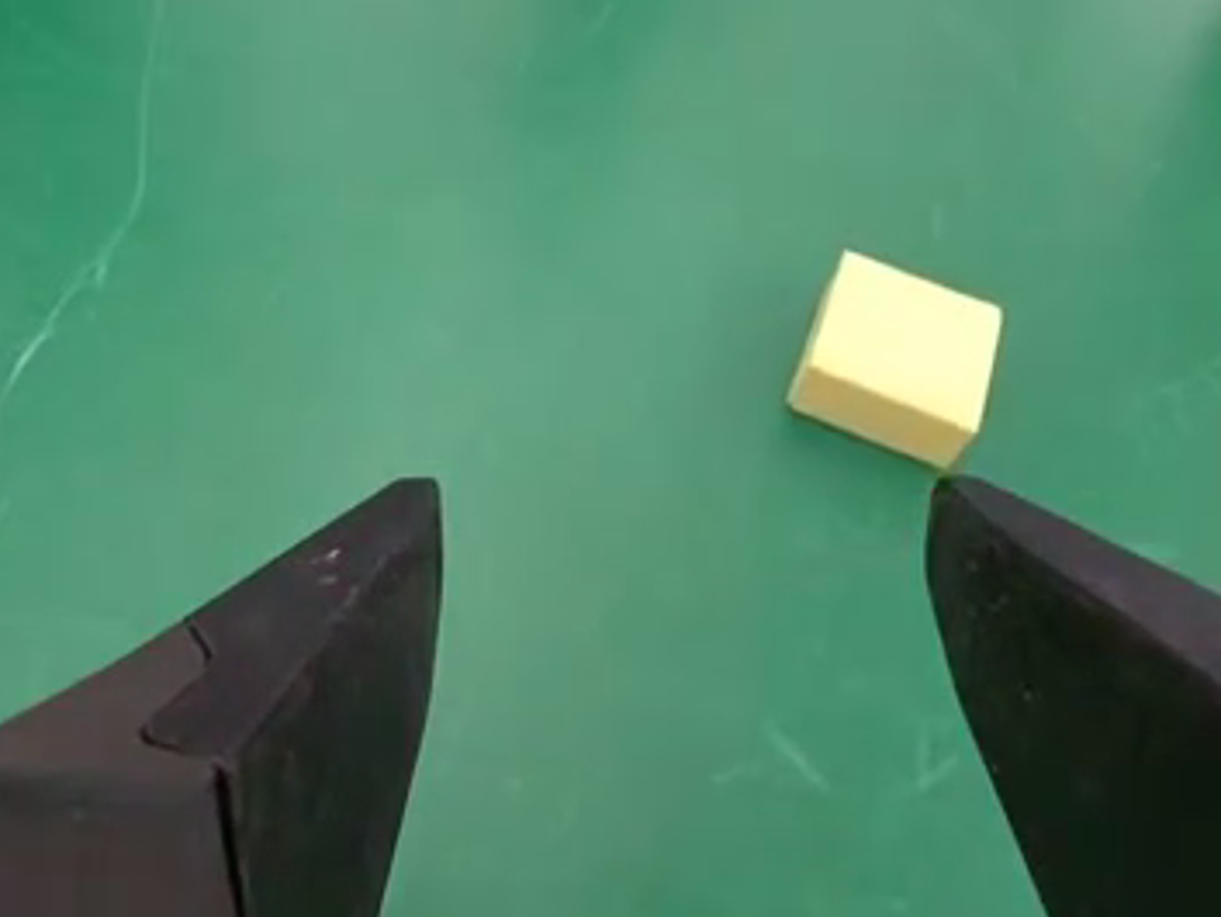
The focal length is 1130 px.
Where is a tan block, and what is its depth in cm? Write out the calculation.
Pixel: (904, 337)
Endpoints: (815, 329), (986, 394)
Apparent size = √((986 - 815)² + (394 - 329)²) = 183 px
Actual size ≈ 3.1 cm
Distance from the camera = focal length · actual size / apparent size = 1130 · 3.1 / 183 = 19.1 cm
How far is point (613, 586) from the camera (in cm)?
17.9
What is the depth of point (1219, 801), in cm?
6.5
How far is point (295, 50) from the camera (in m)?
0.24
